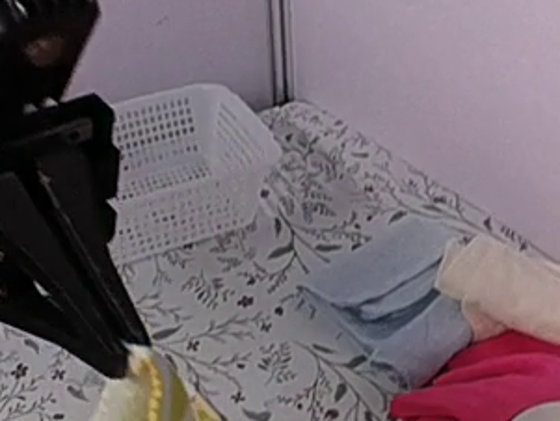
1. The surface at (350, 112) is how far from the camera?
approximately 96.9 cm
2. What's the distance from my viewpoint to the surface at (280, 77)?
approximately 109.7 cm
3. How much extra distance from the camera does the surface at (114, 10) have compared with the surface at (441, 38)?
approximately 16.1 cm
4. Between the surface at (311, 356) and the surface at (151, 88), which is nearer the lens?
the surface at (311, 356)
